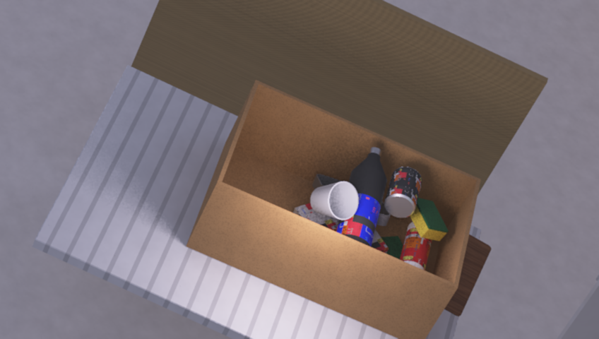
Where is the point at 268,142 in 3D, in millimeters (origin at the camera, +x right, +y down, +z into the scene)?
(-76, -67, 4890)

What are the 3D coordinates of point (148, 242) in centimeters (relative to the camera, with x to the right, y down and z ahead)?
(-34.9, 16.9, 459.4)

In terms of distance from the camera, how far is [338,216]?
15.130 feet

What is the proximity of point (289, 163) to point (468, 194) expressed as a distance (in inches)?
17.72

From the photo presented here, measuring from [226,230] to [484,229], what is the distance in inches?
76.44

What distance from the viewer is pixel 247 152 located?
16.153ft

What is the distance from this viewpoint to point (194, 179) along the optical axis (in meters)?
4.800

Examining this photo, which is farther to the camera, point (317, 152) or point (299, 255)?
point (317, 152)

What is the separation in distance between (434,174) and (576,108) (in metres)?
2.252

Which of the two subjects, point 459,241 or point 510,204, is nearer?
point 459,241

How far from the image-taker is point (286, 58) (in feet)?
17.474

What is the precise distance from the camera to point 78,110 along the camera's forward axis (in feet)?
19.833

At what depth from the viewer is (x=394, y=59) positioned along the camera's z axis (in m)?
5.244

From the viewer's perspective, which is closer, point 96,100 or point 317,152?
point 317,152

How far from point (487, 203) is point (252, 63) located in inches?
53.96

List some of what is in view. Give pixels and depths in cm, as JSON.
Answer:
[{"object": "cup", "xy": [335, 200], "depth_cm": 466.0}, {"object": "can", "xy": [402, 192], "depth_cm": 469.3}]

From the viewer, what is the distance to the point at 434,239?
4.780 m

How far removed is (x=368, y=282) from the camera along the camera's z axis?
4.581 m
